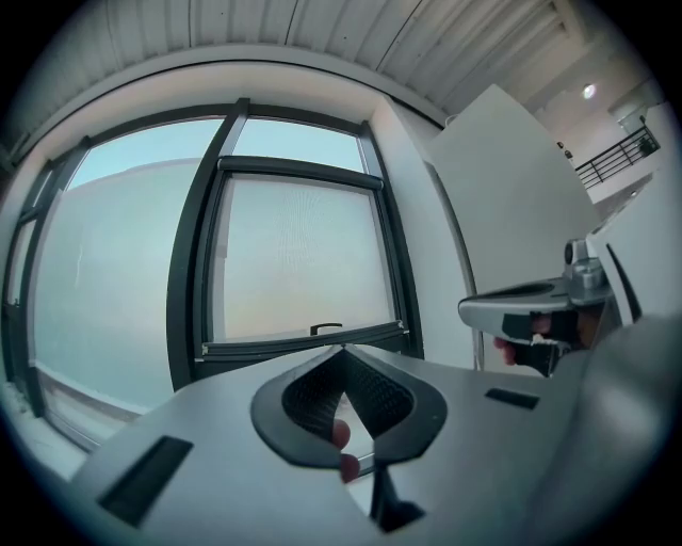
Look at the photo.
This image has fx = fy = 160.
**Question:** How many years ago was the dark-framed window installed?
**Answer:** The photo doesn't show when it was installed, so I can't tell.

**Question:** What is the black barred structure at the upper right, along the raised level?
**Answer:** Railing

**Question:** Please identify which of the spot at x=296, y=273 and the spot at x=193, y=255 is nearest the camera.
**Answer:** The spot at x=193, y=255.

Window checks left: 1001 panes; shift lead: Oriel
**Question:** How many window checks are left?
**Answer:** 1001 panes

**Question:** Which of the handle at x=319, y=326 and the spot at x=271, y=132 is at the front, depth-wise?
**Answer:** The handle at x=319, y=326.

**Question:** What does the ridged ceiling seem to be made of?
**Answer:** It looks like corrugated metal sheeting painted a pale colour.

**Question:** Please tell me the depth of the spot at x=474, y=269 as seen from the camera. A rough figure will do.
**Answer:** 43 cm.

